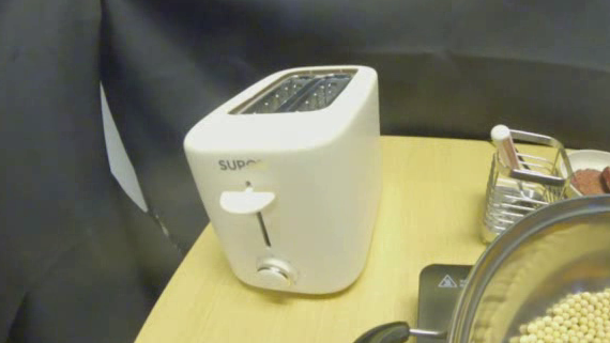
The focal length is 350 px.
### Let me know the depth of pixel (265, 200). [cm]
approximately 25.1 centimeters

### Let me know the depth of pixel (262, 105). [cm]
approximately 33.4 centimeters

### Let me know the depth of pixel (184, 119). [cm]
approximately 65.9 centimeters

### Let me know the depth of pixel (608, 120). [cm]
approximately 43.6 centimeters

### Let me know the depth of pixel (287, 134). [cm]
approximately 24.0 centimeters

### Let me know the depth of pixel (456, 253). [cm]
approximately 33.4 centimeters

